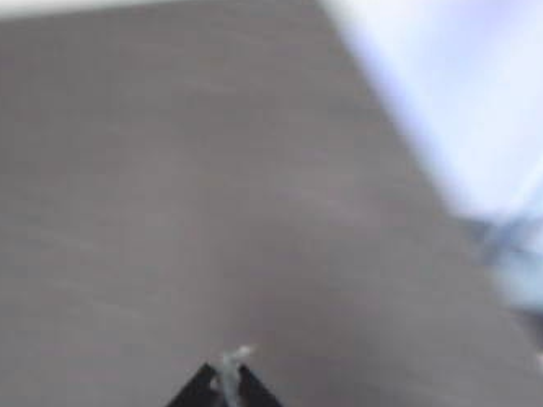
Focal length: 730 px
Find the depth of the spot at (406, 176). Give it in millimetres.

703

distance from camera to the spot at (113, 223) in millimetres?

616

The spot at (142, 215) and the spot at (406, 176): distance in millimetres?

253

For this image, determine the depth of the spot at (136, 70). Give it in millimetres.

751

